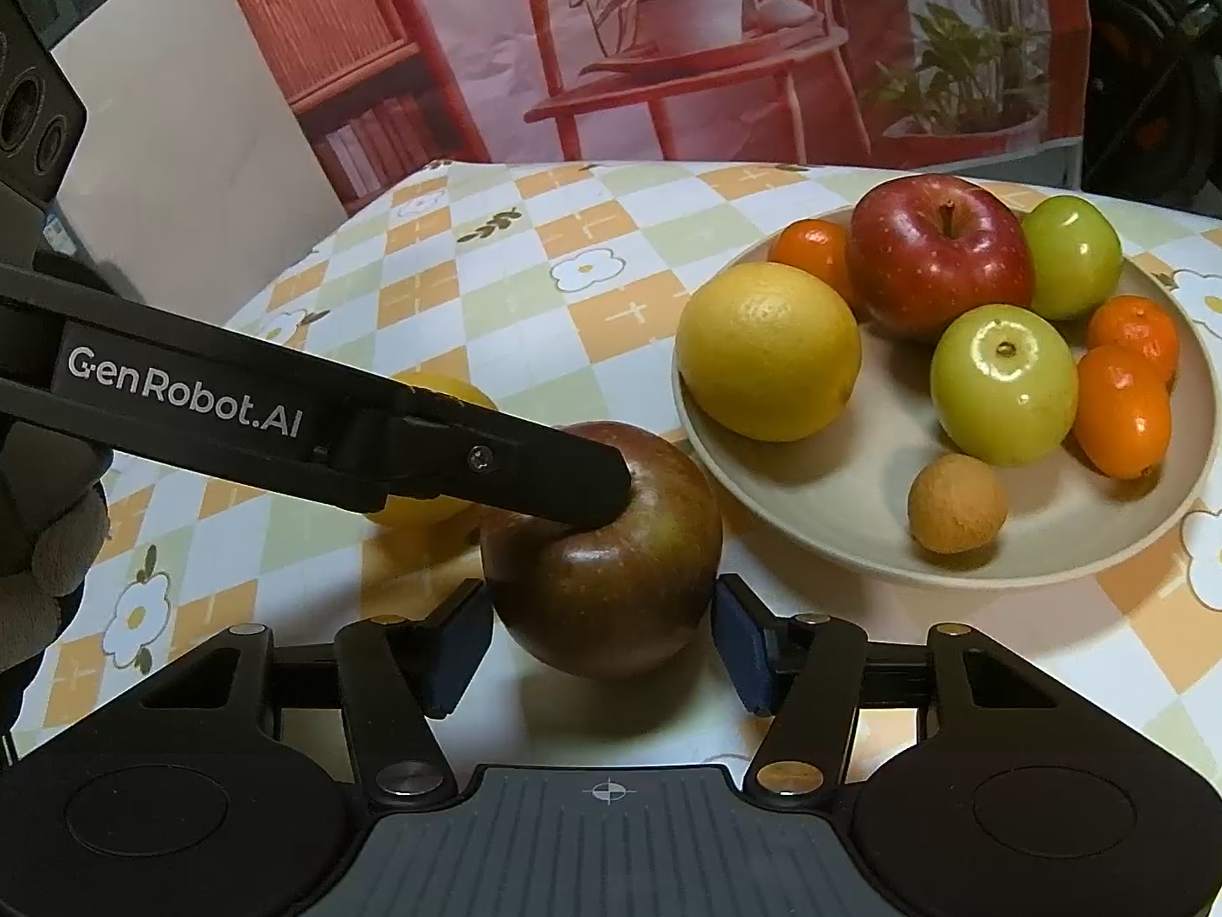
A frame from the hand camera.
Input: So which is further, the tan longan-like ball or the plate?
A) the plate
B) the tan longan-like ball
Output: A
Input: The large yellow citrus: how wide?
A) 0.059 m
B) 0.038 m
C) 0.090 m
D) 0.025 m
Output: A
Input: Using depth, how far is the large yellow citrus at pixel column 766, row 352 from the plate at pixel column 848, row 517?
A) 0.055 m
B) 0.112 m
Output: A
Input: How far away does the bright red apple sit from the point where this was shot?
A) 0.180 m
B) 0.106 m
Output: A
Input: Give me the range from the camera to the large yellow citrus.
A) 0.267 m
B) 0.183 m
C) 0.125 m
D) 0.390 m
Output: B
